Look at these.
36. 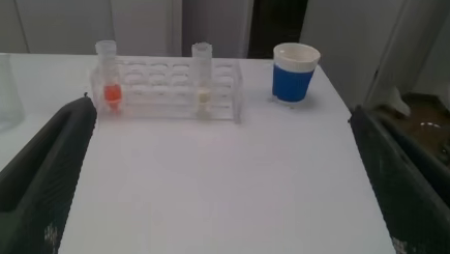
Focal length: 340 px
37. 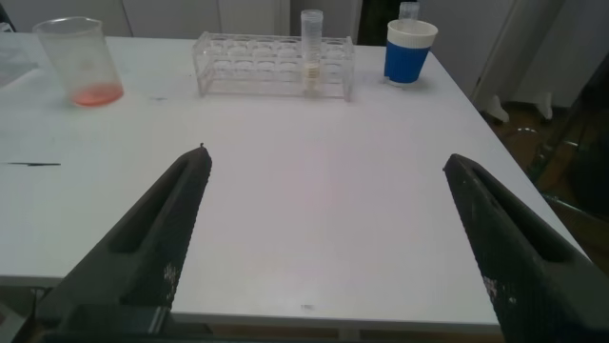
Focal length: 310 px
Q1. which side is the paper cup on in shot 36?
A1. right

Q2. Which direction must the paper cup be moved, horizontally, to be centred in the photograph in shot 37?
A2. left

